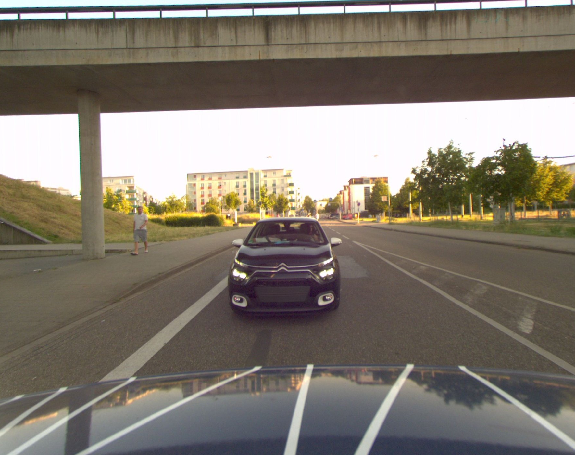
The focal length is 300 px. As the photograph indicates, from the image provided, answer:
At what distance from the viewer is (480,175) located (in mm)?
18876

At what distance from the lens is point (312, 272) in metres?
4.11

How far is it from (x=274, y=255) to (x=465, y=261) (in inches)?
298

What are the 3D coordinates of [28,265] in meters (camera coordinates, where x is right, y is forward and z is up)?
(-8.65, 10.81, -1.26)

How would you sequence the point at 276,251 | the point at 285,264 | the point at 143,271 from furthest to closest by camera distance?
1. the point at 143,271
2. the point at 276,251
3. the point at 285,264

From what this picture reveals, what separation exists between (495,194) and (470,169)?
4.55 meters

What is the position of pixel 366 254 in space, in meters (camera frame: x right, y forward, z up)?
(3.10, 11.18, -1.02)

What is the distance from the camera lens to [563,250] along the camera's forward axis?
1036 cm

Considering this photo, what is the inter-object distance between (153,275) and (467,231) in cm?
1951

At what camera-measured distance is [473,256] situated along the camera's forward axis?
33.0 ft

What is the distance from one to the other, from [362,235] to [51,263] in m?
16.4

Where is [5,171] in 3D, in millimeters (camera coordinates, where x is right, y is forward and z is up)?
(-19751, 22539, 4009)

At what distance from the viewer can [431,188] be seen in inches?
1058

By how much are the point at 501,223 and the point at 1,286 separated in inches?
970

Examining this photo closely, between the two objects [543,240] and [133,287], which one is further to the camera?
[543,240]

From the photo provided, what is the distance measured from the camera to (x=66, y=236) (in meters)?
17.7

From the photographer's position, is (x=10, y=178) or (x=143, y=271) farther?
(x=10, y=178)

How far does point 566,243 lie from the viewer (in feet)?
38.6

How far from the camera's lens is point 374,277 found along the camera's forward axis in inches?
288

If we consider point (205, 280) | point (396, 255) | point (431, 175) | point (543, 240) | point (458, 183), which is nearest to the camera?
point (205, 280)

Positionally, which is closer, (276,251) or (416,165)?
(276,251)

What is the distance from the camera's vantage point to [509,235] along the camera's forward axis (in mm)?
15869

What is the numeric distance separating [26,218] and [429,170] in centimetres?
3020
